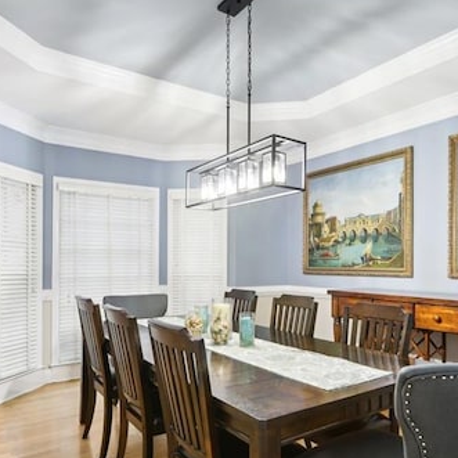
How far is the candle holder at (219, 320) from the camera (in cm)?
268.2
